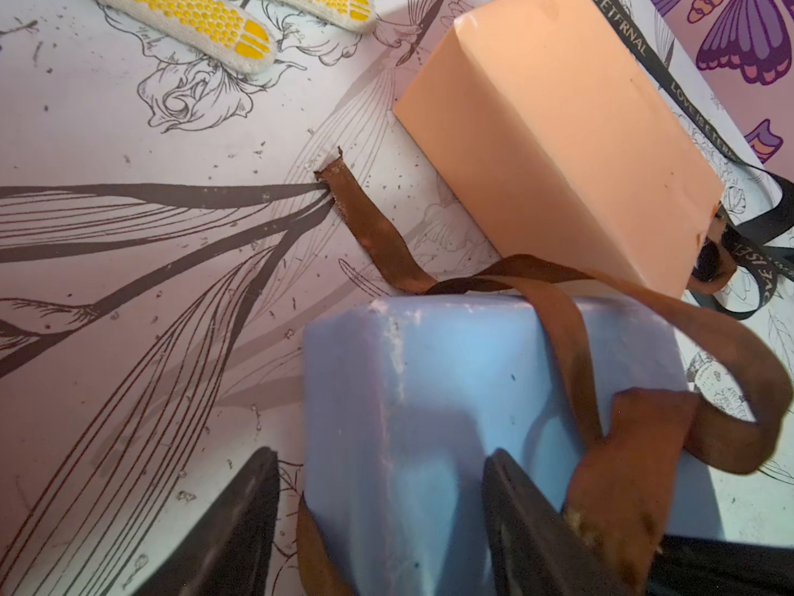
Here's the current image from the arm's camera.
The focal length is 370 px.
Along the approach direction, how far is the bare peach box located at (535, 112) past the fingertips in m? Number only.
0.121

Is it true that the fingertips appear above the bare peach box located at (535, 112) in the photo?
no

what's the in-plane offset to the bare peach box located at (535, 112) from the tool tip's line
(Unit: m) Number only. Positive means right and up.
0.071, 0.068

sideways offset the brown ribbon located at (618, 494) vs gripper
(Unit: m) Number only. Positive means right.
0.057

